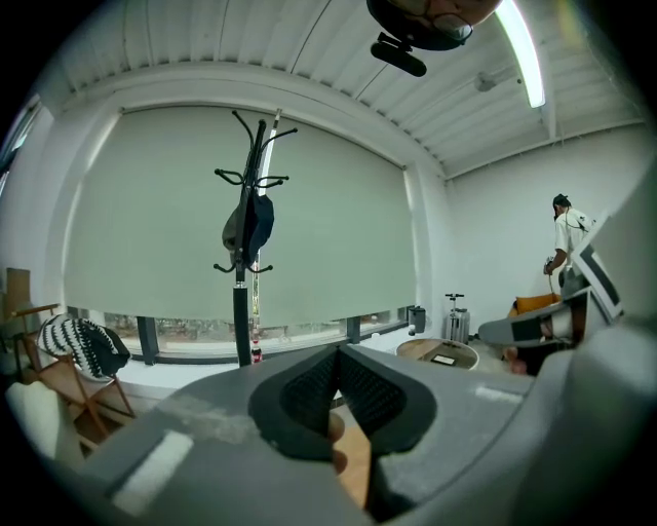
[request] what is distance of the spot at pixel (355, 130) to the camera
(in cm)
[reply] Depth: 134.6 cm.
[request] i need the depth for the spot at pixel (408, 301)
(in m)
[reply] It's about 1.634 m away.
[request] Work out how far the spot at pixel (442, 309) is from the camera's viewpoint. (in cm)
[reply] It's roughly 168.9 cm from the lens.
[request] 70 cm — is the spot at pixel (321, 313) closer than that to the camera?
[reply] No
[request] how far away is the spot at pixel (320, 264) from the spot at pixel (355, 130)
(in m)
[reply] Around 1.503 m, point to point.
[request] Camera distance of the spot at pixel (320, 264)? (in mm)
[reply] Depth: 1166 mm.
